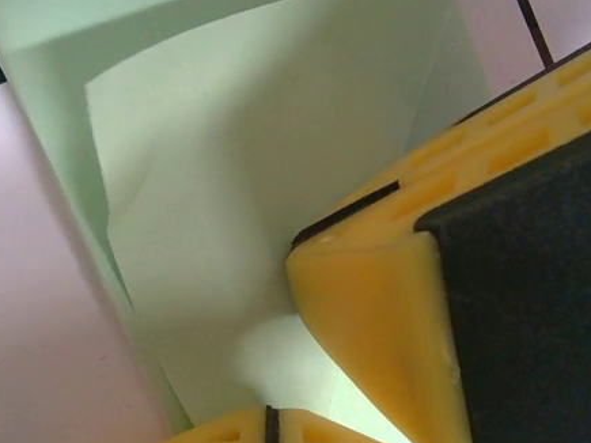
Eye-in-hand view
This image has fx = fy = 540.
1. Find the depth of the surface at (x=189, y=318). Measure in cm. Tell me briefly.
Its depth is about 8.9 centimeters.
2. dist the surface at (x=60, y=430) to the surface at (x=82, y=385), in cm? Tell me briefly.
Estimated: 0.7 centimeters.
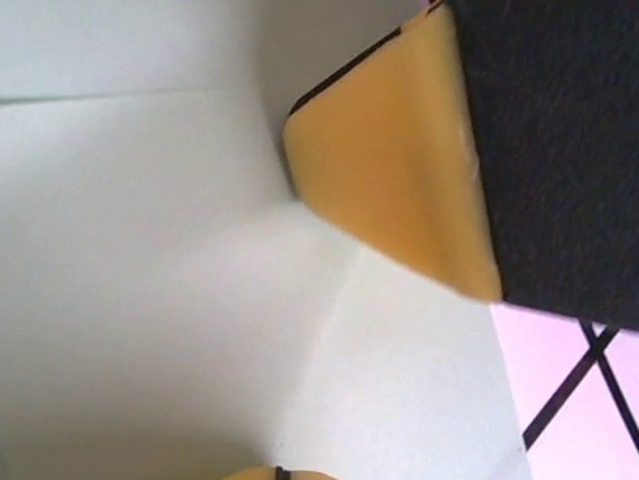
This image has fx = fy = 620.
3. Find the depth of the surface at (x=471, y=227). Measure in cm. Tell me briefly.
Its depth is about 7.3 centimeters.
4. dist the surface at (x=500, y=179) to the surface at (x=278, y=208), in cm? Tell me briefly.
Estimated: 4.1 centimeters.
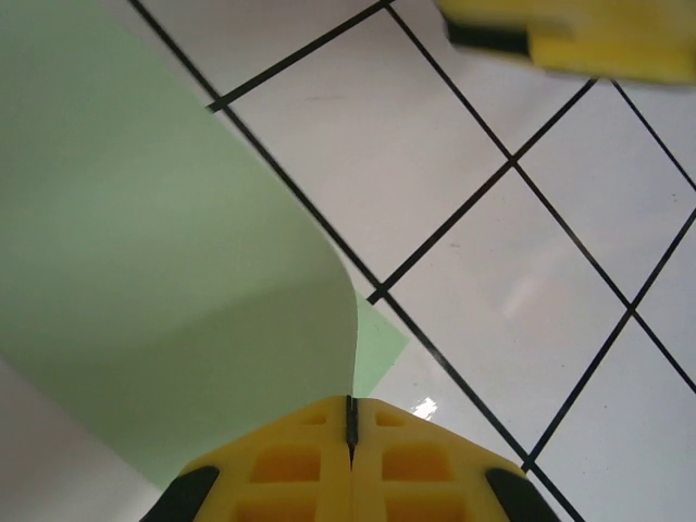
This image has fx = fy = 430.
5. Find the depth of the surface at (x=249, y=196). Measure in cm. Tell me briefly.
Its depth is about 16.9 centimeters.
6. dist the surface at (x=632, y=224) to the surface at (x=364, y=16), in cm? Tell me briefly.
Estimated: 18.0 centimeters.
